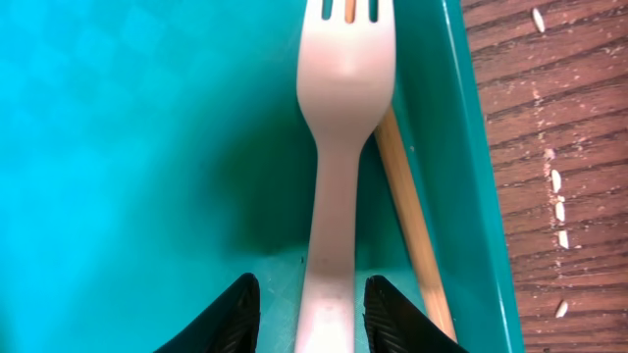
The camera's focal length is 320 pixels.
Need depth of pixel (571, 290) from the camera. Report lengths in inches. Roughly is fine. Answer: ~4 in
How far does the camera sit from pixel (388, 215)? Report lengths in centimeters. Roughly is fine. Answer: ~10 cm
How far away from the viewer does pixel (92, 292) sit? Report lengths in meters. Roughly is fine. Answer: ~0.12 m
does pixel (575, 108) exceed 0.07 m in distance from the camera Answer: Yes
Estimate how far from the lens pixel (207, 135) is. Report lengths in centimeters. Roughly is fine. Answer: ~11 cm
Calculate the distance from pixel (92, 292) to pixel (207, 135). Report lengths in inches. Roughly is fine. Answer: ~3 in
